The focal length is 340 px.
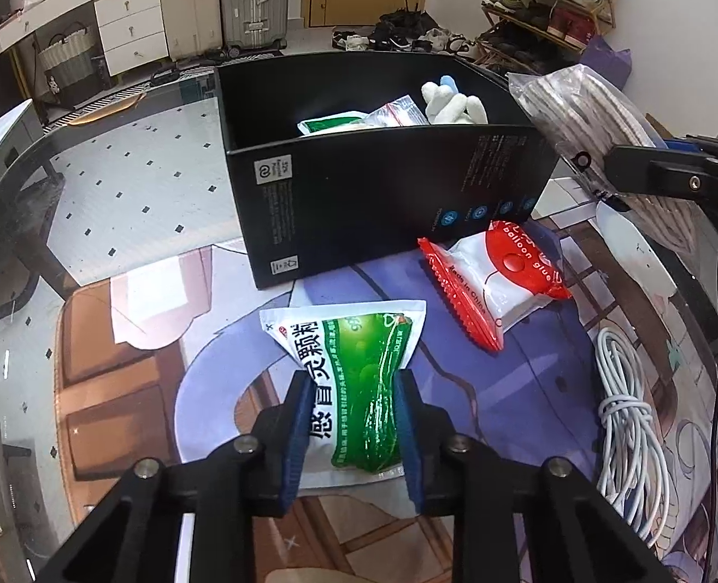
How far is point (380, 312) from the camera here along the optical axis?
5.33 inches

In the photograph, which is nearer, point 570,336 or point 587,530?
point 587,530

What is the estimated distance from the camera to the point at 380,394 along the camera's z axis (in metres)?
0.117

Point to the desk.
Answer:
[100,160]

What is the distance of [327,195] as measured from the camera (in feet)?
0.407

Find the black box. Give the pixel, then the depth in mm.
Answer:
[384, 204], 140 mm

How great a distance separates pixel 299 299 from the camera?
0.508 feet

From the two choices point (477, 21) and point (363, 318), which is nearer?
point (363, 318)

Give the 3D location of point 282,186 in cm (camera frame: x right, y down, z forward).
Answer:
(-2.7, -3.7, 11.3)

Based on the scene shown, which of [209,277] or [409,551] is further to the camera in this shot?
[209,277]

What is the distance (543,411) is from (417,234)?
10.9 cm

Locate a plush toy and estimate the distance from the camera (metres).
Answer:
(452, 102), 0.182 metres

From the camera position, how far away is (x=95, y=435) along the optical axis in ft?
0.344

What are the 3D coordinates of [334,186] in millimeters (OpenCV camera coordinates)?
(-9, -39, 122)

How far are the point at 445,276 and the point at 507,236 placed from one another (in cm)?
4.3

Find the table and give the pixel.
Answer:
(100, 187)

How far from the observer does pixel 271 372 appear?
0.135 metres

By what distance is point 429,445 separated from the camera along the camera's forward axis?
0.078 m

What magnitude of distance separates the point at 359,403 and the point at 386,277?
7.2 centimetres

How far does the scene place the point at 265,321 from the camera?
133mm

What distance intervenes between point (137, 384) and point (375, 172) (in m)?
0.137
